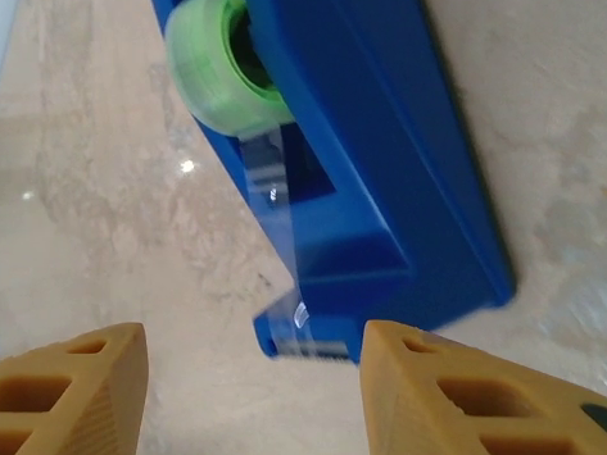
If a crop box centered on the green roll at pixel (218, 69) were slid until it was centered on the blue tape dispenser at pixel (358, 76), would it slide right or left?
right
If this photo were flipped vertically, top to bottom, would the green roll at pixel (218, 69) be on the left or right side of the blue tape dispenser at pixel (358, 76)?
left
